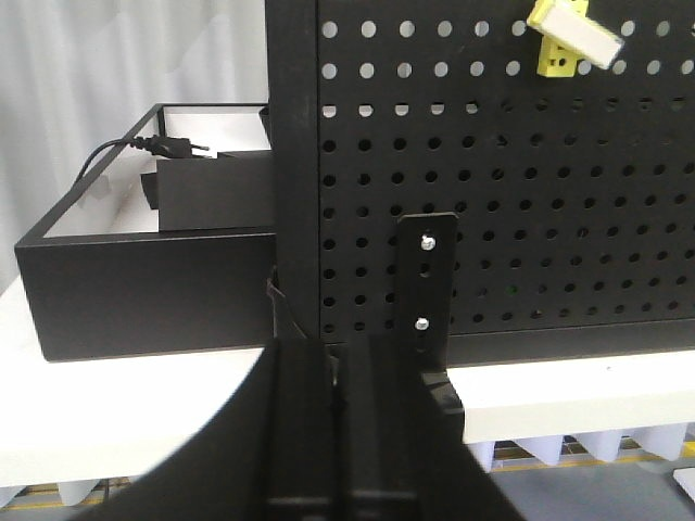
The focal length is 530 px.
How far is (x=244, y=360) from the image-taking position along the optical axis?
305 millimetres

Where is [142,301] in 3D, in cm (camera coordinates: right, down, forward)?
(-10.5, 3.4, 29.2)

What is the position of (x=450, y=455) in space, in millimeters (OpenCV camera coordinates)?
(16, 31, 76)

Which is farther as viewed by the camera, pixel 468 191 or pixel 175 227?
pixel 175 227

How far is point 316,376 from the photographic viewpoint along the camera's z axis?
3.75 inches

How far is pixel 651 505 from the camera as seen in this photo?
1221mm

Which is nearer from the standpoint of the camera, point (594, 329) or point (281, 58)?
point (281, 58)

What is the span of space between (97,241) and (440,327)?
18.3 cm

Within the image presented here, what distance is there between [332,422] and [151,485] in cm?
2.8

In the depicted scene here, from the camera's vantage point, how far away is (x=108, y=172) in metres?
0.407

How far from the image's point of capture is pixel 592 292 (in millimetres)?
286

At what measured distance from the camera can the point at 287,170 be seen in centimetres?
23.9

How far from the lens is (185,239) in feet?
0.919

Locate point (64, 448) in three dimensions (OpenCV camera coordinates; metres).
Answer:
(-0.128, 0.100, 0.256)

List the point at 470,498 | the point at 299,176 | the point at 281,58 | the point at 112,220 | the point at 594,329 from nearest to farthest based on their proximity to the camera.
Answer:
the point at 470,498 → the point at 281,58 → the point at 299,176 → the point at 594,329 → the point at 112,220

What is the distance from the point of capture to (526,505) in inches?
47.53

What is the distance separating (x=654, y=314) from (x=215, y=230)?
0.244 meters

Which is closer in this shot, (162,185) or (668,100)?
(668,100)

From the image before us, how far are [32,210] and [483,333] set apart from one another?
3.068ft

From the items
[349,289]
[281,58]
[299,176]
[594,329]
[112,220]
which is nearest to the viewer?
[281,58]

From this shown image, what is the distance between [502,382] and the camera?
11.50 inches

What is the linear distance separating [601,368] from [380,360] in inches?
9.88

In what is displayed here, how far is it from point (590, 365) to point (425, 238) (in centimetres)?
13.2
